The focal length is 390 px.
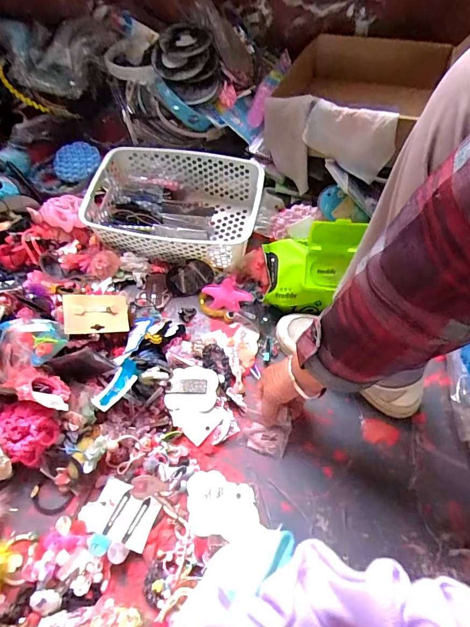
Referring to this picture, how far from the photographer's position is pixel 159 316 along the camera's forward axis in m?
0.666

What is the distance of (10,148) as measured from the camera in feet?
2.619

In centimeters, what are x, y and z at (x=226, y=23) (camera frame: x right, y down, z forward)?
(-1.8, -57.5, 76.4)

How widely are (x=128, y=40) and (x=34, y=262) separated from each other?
54.9 cm

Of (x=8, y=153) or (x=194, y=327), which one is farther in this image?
(x=8, y=153)

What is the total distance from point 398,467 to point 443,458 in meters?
0.070

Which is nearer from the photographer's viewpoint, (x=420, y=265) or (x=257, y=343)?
(x=420, y=265)

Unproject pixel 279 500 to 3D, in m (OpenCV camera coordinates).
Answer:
(0.062, 0.259, 0.531)

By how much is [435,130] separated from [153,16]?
101.3 centimetres

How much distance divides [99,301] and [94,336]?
0.178 feet

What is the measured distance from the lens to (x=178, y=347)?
602 millimetres

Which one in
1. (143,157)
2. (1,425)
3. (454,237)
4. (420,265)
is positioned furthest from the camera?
(143,157)

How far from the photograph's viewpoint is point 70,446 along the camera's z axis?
51.7 centimetres

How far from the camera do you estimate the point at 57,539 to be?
470mm

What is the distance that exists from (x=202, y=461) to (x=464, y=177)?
1.556 ft

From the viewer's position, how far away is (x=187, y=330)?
2.148 feet

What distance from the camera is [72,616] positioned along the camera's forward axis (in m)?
0.438

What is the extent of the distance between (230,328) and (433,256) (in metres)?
0.426

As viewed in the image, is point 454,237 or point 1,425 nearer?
point 454,237

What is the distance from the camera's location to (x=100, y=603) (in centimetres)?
45.4

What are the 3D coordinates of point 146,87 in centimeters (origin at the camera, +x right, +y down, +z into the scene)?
(-16.8, -43.0, 73.4)

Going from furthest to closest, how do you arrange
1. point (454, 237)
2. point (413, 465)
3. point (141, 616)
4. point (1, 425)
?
point (413, 465)
point (1, 425)
point (141, 616)
point (454, 237)

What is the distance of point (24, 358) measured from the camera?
52.6cm
